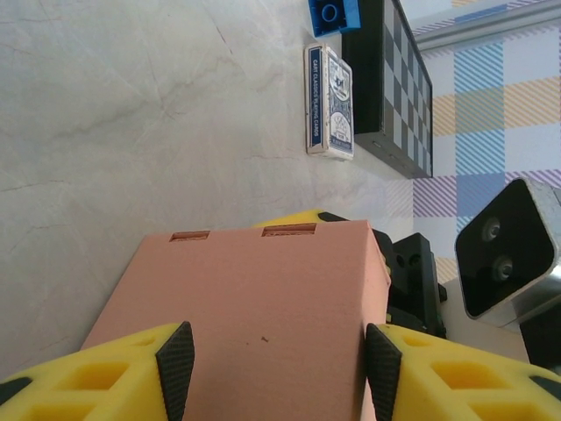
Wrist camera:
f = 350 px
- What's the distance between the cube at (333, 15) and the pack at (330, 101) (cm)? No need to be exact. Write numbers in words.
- Eight centimetres.
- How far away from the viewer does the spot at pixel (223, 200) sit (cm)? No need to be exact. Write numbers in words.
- Twenty centimetres.
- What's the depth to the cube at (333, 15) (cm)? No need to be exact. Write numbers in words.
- Thirty centimetres.
